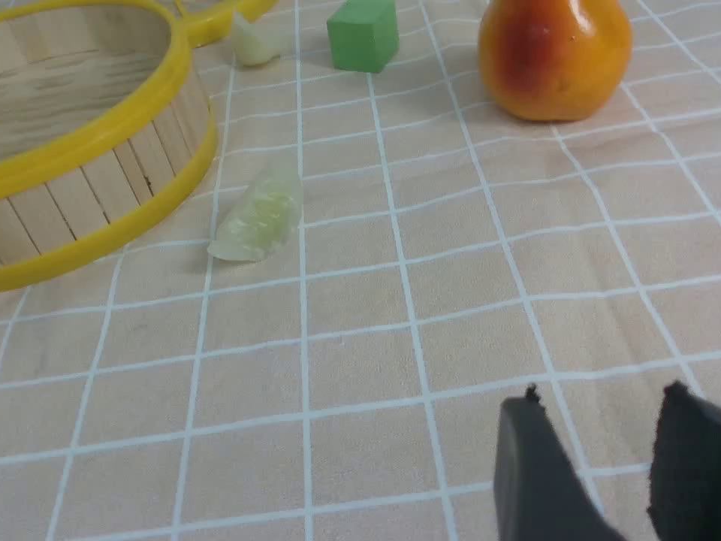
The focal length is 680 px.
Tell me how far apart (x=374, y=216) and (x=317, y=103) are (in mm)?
134

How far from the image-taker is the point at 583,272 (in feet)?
1.012

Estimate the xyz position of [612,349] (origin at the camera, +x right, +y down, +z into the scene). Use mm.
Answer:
(100, 31, 275)

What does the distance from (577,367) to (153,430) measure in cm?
17.3

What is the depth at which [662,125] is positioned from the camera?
37.9 cm

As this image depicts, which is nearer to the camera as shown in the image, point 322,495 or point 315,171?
point 322,495

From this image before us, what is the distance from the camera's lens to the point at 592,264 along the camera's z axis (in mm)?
311

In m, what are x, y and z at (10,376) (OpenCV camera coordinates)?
(-0.162, 0.049, 0.311)

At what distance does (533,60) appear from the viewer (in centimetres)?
36.4

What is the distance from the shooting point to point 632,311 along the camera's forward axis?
0.289 metres

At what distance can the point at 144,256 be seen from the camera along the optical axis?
14.21 inches

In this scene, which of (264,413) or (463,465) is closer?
(463,465)

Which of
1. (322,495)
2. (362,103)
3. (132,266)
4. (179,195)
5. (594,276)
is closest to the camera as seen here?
(322,495)

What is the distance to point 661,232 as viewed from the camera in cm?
32.0

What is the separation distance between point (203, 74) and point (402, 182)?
0.226 meters

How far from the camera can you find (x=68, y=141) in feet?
1.081

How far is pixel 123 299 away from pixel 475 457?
19.2 centimetres
